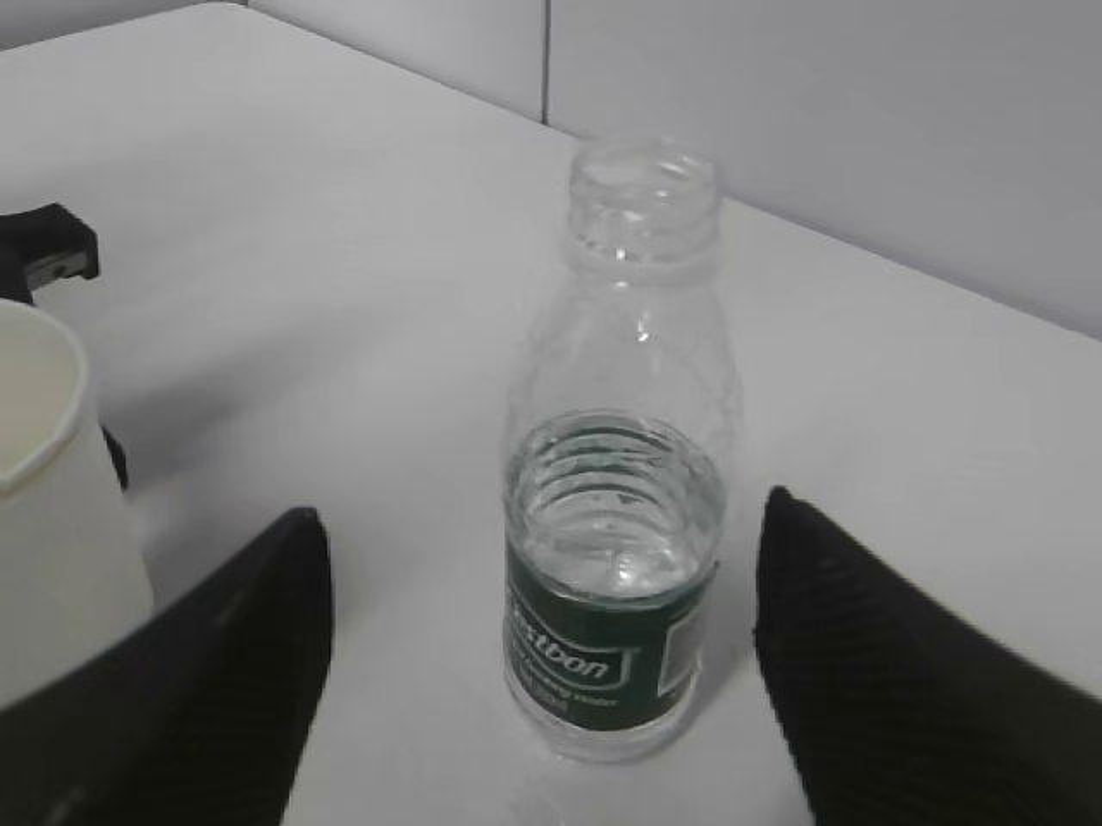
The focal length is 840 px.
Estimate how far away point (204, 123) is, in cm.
60.5
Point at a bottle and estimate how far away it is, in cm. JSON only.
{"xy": [582, 585], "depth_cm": 19.8}
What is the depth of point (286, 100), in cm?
64.4
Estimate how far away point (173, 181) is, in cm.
53.4
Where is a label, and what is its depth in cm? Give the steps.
Position in the image: (606, 666)
Opposite edges: (505, 630), (696, 659)
Size in the image = √((696 - 505)² + (659 - 630)²) = 193 px
True size ≈ 5.1 cm
Distance from the camera = focal length × true size / size in the image = 840 × 5.1 / 193 = 22.2 cm
